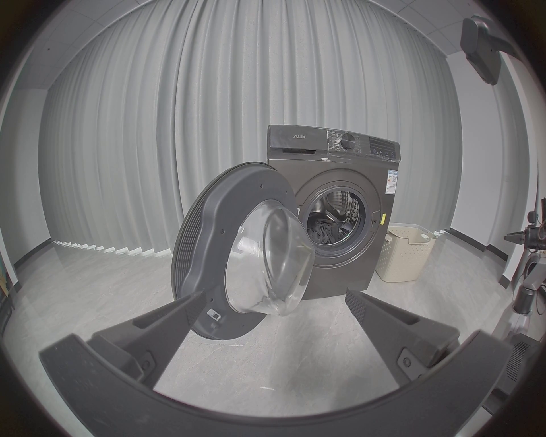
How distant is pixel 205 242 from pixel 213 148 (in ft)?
3.162

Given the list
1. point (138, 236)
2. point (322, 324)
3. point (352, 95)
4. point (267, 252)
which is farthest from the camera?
point (138, 236)

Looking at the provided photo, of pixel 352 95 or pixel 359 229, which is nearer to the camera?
pixel 359 229

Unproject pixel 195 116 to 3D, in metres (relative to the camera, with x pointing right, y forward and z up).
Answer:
(-0.537, 0.830, 0.712)

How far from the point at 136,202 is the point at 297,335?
4.849 feet

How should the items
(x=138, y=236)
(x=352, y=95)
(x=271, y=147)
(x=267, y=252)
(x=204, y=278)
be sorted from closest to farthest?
(x=204, y=278), (x=267, y=252), (x=271, y=147), (x=352, y=95), (x=138, y=236)

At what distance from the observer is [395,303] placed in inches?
24.91

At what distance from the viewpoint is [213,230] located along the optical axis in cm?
21.0

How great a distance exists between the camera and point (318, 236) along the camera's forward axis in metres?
0.753

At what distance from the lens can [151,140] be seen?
82.8 centimetres

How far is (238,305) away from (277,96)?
3.807 feet

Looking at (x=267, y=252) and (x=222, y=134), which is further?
(x=222, y=134)

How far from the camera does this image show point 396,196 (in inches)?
45.10

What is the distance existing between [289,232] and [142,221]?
53.73 inches

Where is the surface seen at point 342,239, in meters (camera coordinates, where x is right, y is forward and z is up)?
(0.358, 0.707, -0.111)

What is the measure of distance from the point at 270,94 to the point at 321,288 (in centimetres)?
125.6

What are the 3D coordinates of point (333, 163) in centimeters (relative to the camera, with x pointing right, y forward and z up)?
(22.8, 50.7, 20.4)

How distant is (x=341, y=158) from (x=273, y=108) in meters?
0.687

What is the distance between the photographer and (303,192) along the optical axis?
551 mm

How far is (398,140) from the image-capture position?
95.4 centimetres

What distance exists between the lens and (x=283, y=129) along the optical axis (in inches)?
18.41

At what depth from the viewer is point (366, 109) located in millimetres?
866

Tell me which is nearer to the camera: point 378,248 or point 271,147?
point 271,147
